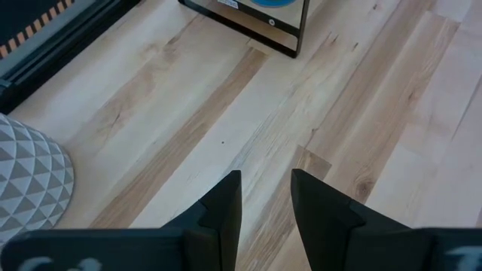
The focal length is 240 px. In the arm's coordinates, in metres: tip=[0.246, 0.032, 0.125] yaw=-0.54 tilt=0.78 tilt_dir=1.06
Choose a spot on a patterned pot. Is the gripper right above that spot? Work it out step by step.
Patterned pot: at (35, 165)
Spot straight below the gripper: (259, 218)
Error right in the image ≈ -0.199 m
Error up in the image ≈ 0.040 m
Image right, in the arm's axes = (cos(yaw), sin(yaw)) = (cos(-0.54), sin(-0.54)) = (0.858, -0.514)
Image up, in the arm's axes = (-sin(yaw), cos(yaw)) = (0.514, 0.858)
Move = error right × image right + error up × image up = -0.199 × (0.858, -0.514) + 0.040 × (0.514, 0.858) = (-0.150, 0.137) m
Target = tip + move = (0.246, 0.032) + (-0.150, 0.137) = (0.096, 0.169) m
Length of the move = √((-0.150)² + 0.137²) = 0.203 m
Lined up (within 0.02 m)? 0.203 ≥ 0.02, so no
